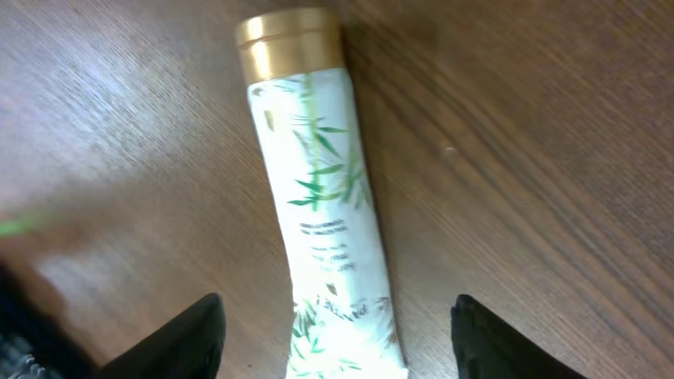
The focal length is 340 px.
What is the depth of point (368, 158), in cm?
19.2
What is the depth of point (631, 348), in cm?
17.7
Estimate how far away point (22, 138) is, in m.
0.258
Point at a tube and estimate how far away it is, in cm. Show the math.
Position in the image: (344, 346)
Edges: (275, 204), (369, 190)
Apparent span = √((369 - 275)² + (204 - 190)²) = 95 px
Real span ≈ 4.8 cm
Depth = focal length × real span / apparent span = 340 × 4.8 / 95 = 17.2 cm
